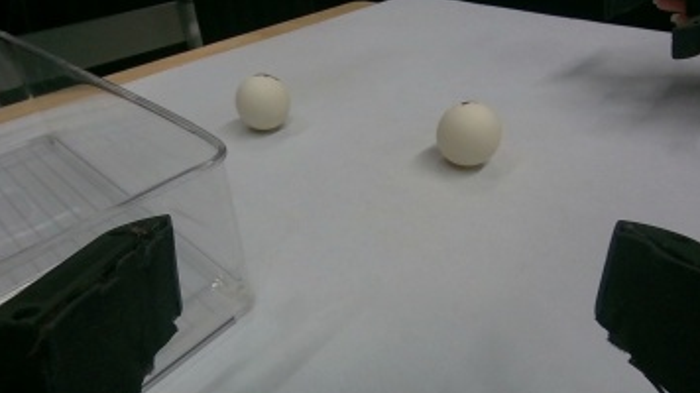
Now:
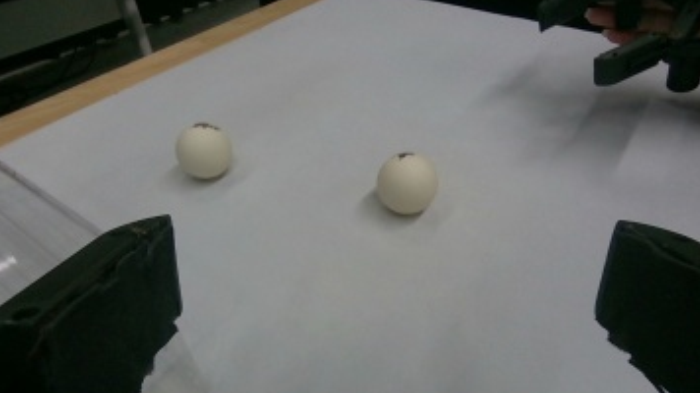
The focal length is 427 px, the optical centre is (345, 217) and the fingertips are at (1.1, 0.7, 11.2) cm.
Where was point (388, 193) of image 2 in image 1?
[448, 142]
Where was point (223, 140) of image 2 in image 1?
[283, 92]
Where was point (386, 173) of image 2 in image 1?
[448, 120]
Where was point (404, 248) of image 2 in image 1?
[462, 198]
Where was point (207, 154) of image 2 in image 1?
[267, 103]
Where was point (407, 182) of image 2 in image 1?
[469, 129]
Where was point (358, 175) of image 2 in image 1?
[416, 135]
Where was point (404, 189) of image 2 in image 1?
[465, 136]
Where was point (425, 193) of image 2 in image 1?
[488, 143]
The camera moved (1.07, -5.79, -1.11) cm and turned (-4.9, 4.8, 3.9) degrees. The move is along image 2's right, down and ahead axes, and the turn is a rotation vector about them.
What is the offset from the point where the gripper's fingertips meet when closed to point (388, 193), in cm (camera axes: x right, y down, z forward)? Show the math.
In image 1: (448, 142)
Lens distortion: small
Without the rotation = (448, 142) rotated by (4.9, -4.8, -3.9) degrees = (406, 100)
Parallax in y = 100 − 193 = -93 px
Pixels from centre = 100 − 217 = -117 px
Depth = (focal length × move down − pixels from centre × move ahead) / parallax = (427 × (-5.79) − (-117) × (-1.11)) / (-93) = (-2472.33 − 129.87) / (-93) = -2602.2 / (-93) = 28.0 cm
Right of the camera = (x − centre x) × depth / focal length = (388 − 345) × 28.0 / 427 = 2.8 cm
Down from the camera = (y − centre y) × depth / focal length = (193 − 217) × 28.0 / 427 = -1.6 cm
Offset = (right, down, depth) − fingertips = (2.8, -1.6, 28.0) − (1.1, 0.7, 11.2) = (1.7, -2.3, 16.8) cm
Would the fingertips close on that exact spot? no
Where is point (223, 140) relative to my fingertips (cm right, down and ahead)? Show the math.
In image 1: (283, 92)
Lens distortion: small
Without the rotation = (283, 92) rotated by (4.9, -4.8, -3.9) degrees = (233, 55)
Parallax in y = 55 − 140 = -85 px
Pixels from centre = 55 − 217 = -162 px
Depth = (focal length × move down − pixels from centre × move ahead) / parallax = (427 × (-5.79) − (-162) × (-1.11)) / (-85) = (-2472.33 − 179.82) / (-85) = -2652.15 / (-85) = 31.2 cm
Right of the camera = (x − centre x) × depth / focal length = (223 − 345) × 31.2 / 427 = -8.9 cm
Down from the camera = (y − centre y) × depth / focal length = (140 − 217) × 31.2 / 427 = -5.6 cm
Offset = (right, down, depth) − fingertips = (-8.9, -5.6, 31.2) − (1.1, 0.7, 11.2) = (-10.0, -6.3, 20.0) cm
Would the fingertips close on that exact spot? no
